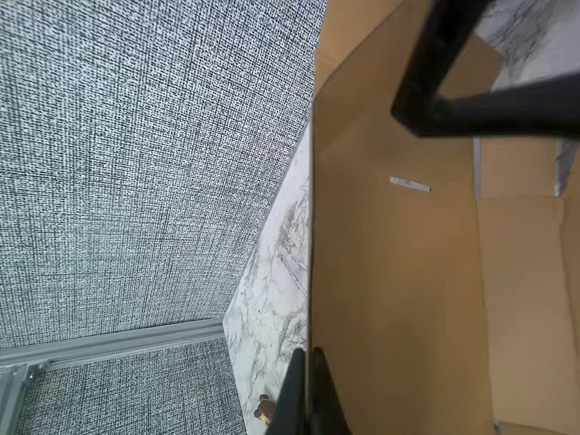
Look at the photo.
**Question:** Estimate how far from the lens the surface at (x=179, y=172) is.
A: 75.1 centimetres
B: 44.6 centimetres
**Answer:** B

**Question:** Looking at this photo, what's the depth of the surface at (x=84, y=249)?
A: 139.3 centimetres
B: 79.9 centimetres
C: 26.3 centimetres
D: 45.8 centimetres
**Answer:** D

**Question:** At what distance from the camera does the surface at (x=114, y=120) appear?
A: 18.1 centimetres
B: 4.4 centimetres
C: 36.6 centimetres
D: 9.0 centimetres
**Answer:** C

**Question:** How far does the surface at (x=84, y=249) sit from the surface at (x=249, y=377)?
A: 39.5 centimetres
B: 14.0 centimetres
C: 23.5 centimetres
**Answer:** A

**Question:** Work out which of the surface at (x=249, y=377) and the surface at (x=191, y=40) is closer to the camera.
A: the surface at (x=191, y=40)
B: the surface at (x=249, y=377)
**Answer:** A

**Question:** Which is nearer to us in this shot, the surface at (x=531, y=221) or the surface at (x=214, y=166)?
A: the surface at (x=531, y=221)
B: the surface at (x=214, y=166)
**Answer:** A

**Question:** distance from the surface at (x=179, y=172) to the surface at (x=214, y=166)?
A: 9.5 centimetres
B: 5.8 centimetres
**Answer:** B

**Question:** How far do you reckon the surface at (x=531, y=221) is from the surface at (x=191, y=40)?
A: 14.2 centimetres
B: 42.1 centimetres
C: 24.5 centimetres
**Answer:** B

